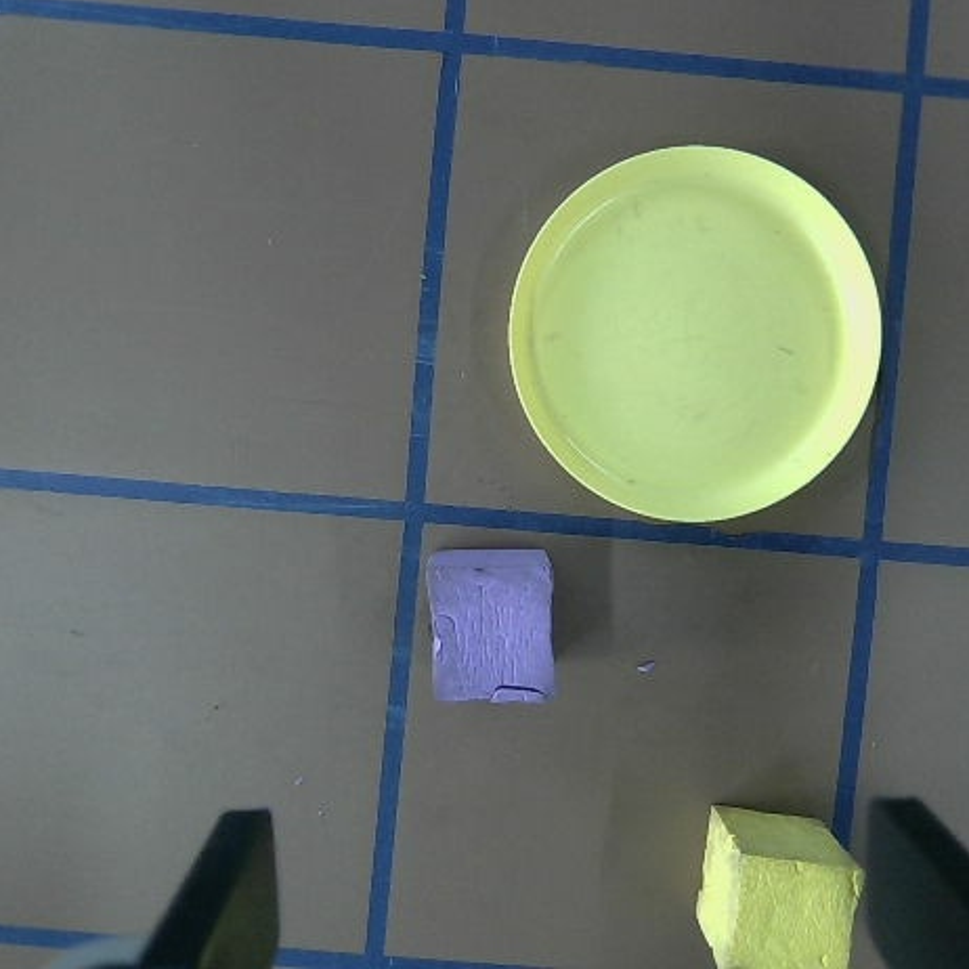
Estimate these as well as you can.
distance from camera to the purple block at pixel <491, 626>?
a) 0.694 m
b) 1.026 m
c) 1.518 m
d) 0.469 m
d

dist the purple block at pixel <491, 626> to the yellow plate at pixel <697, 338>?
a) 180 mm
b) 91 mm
a

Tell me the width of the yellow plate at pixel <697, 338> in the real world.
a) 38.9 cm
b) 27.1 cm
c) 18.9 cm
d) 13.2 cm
c

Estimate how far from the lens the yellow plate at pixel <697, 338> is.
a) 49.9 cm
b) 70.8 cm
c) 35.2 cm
a

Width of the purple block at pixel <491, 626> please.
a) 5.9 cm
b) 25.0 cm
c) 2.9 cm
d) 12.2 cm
a

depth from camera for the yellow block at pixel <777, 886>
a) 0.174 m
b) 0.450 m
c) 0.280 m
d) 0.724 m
b

